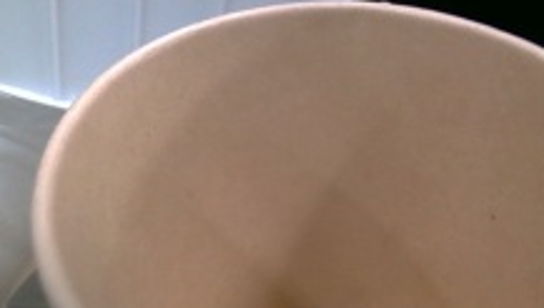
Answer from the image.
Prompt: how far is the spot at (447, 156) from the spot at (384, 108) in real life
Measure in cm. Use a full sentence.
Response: The spot at (384, 108) and the spot at (447, 156) are 1.5 cm apart.

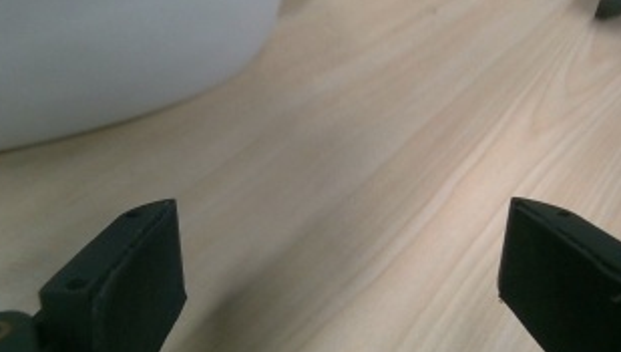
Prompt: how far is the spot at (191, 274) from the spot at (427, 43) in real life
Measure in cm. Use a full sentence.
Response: The spot at (427, 43) and the spot at (191, 274) are 16.1 cm apart.

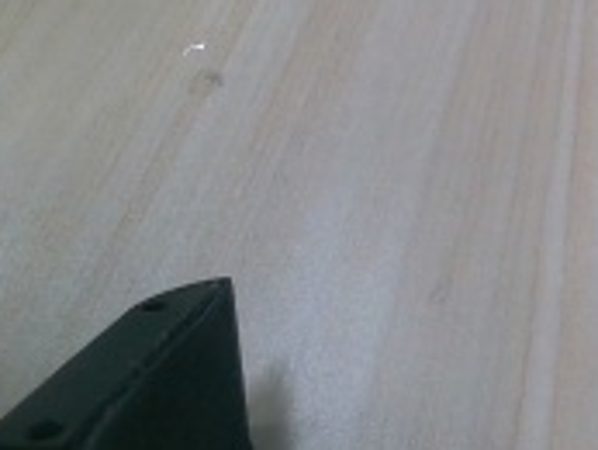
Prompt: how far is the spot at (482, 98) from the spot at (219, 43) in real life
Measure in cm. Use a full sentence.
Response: The spot at (219, 43) and the spot at (482, 98) are 5.0 cm apart.

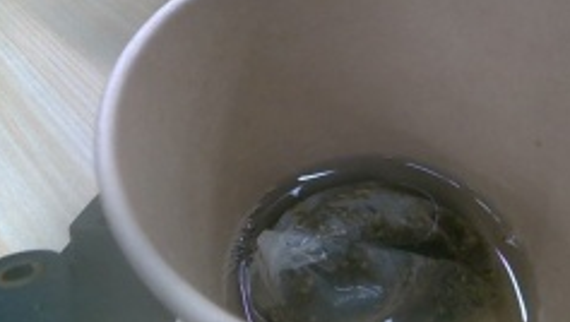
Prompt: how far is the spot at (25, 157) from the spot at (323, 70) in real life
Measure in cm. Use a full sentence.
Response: The spot at (323, 70) and the spot at (25, 157) are 11.9 cm apart.

